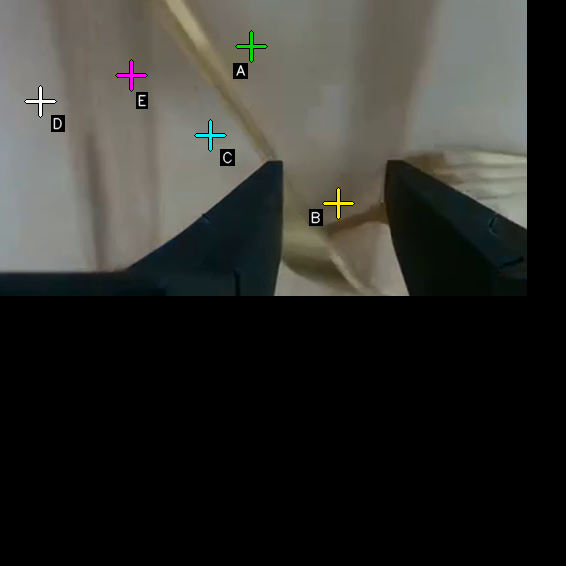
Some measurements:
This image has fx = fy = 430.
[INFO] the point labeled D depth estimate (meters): 0.125
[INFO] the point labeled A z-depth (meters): 0.112
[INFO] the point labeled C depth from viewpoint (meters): 0.127
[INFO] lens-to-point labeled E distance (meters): 0.119
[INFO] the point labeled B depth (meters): 0.135
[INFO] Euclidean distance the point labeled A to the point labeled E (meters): 0.034
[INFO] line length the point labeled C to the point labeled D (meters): 0.047
